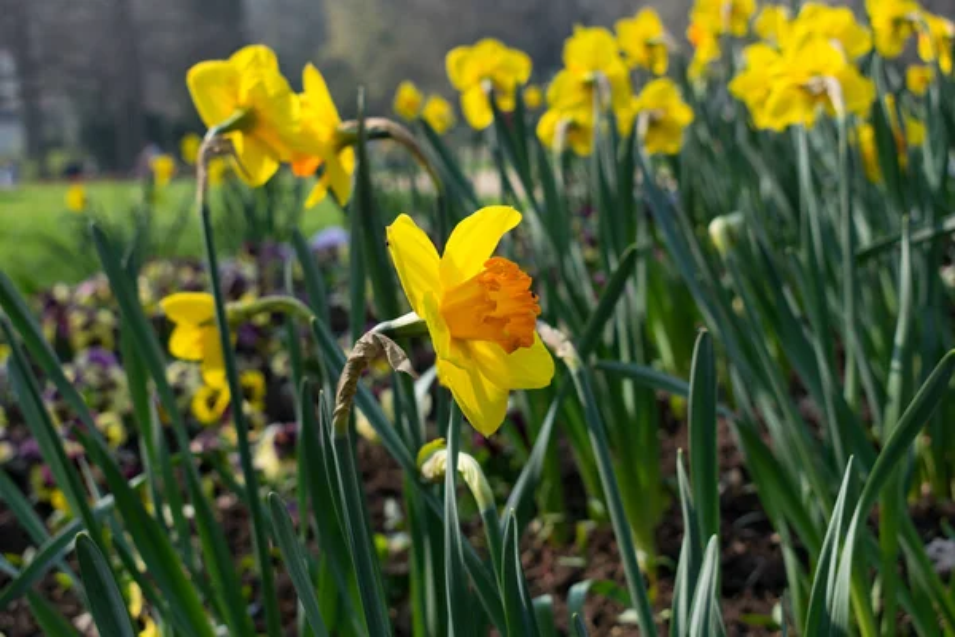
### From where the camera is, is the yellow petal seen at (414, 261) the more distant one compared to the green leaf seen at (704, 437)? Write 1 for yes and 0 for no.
0

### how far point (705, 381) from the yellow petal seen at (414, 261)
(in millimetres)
198

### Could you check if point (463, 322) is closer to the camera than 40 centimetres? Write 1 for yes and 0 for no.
0

